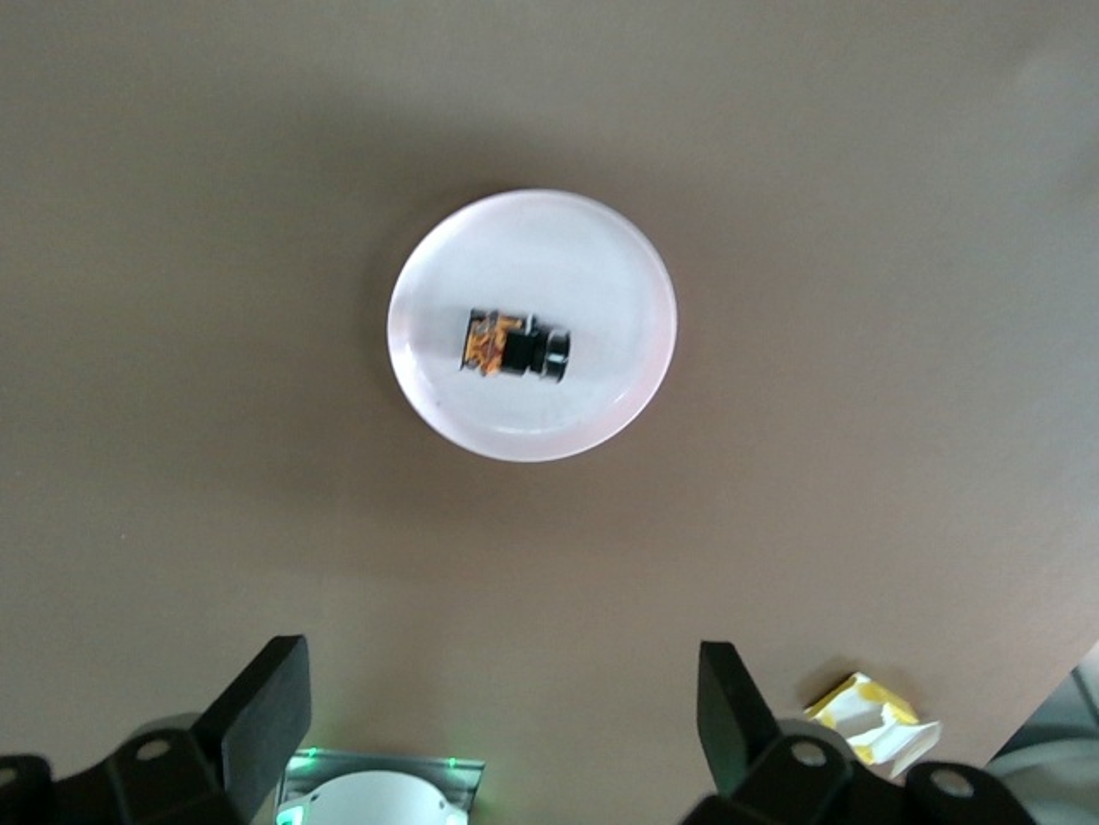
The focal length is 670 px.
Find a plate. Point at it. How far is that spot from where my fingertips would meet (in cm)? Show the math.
Where the fingertips would meet: at (510, 657), depth ≈ 16.4 cm
Plate: at (552, 256), depth ≈ 41.2 cm
Ahead = object depth - fingertip depth = 41.2 - 16.4 = 24.8 cm
Right of the fingertips ≈ 1.0 cm
Down from the fingertips ≈ -15.8 cm
Straight-line distance = √(ahead² + right² + down²) = √(24.8² + 1.0² + (-15.8)²) = 29.4 cm
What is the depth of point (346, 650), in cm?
56.4
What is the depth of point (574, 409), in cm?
46.7
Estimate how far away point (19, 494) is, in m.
0.46
